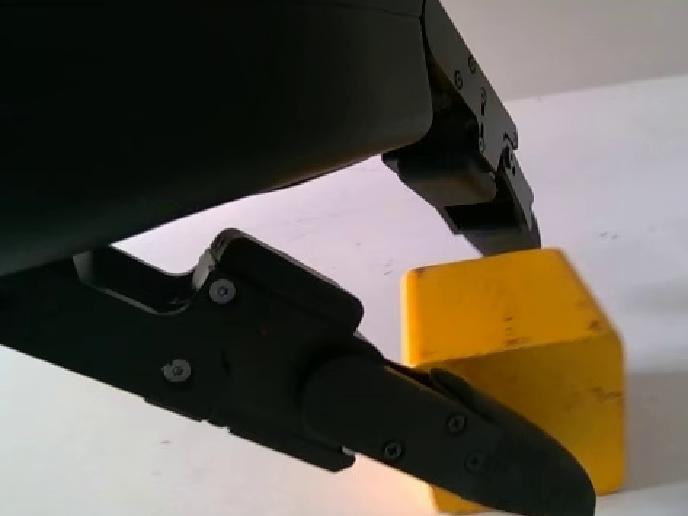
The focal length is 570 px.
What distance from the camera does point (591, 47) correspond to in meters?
0.369

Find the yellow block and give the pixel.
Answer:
(530, 355)

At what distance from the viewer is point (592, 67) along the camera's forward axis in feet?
1.234

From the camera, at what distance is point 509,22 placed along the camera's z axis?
0.369 m

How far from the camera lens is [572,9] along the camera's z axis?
1.168 feet

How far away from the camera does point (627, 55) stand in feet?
1.207
